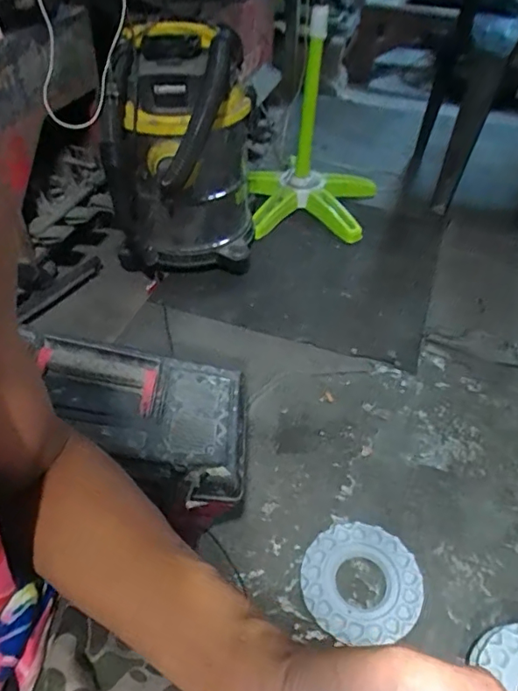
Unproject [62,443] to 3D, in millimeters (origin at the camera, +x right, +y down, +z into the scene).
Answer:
(-145, 73, 377)

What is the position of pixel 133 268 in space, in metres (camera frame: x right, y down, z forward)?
(-0.302, -0.184, 1.231)

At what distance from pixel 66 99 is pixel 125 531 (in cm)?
107.5

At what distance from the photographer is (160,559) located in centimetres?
30.7

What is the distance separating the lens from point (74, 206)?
4.156 feet

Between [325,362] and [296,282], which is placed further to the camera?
[296,282]

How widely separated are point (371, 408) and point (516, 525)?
299 millimetres

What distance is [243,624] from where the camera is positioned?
26.8 centimetres

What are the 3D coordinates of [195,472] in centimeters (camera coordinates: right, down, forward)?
(-7.8, 15.6, 62.5)

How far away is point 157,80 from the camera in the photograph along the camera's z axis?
1.00 meters

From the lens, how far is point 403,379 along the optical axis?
100.7cm

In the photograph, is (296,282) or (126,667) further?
(296,282)

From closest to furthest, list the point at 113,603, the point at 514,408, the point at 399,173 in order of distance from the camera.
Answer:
the point at 113,603 → the point at 514,408 → the point at 399,173

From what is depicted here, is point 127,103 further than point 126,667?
Yes

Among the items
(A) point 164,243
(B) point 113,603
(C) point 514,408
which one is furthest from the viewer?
(A) point 164,243

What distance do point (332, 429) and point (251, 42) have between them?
1417 mm

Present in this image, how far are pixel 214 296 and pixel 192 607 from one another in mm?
955

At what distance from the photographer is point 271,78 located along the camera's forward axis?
6.072 ft

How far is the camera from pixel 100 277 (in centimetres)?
125.0

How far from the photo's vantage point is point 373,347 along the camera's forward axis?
1.06 m

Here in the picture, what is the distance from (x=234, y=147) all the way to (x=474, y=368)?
0.67 meters

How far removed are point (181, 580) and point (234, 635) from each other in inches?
1.83

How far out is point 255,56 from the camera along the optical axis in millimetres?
1717
